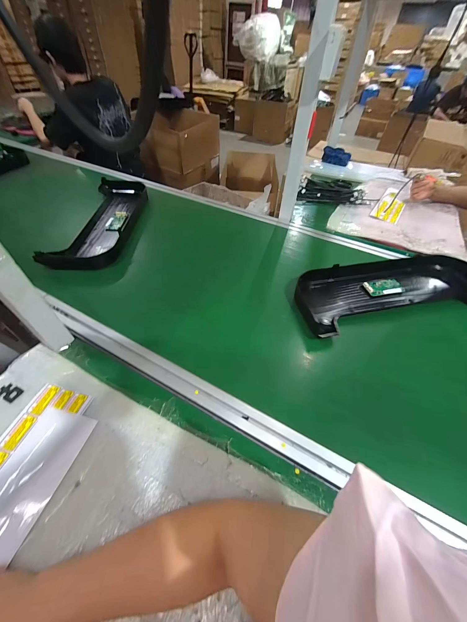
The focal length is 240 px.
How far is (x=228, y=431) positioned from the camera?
397 millimetres

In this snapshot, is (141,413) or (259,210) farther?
(259,210)

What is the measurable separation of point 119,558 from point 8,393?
32.7 cm

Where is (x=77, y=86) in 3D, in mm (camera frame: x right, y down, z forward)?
(-844, -1213, 1316)

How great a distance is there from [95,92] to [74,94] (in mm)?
153

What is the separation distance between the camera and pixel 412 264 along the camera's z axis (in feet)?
2.253

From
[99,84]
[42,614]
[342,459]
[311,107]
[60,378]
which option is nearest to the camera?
[42,614]

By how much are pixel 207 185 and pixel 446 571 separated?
1.842m

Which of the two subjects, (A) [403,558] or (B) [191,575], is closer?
(A) [403,558]

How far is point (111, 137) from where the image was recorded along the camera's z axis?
1419 mm

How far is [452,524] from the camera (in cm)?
34.2

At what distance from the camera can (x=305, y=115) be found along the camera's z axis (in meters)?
0.647

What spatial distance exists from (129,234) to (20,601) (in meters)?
0.739

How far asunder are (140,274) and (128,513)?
0.535 meters

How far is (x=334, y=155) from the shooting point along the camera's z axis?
123.3 centimetres

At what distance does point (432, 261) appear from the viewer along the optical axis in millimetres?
668

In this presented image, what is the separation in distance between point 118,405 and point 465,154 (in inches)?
79.68

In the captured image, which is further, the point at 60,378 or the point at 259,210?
the point at 259,210

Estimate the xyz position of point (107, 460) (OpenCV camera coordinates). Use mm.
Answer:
(-182, 216, 351)

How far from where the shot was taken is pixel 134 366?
0.468 m

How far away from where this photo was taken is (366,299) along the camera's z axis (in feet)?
1.996

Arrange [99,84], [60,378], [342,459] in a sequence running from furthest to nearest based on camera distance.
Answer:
[99,84] → [60,378] → [342,459]

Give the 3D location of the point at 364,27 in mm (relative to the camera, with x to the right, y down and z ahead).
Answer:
(532, -1151, 988)
